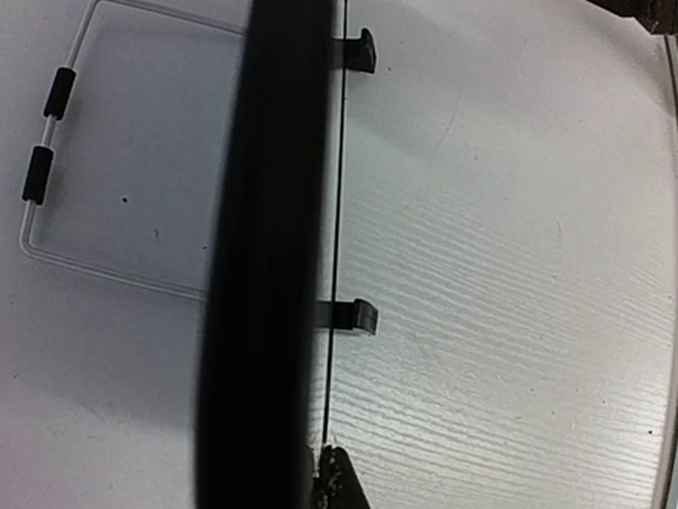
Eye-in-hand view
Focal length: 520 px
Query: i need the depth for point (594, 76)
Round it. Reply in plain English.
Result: It's roughly 15 inches from the lens.
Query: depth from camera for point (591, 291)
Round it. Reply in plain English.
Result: Point (591, 291) sits about 13 inches away.
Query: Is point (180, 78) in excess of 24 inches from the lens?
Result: no
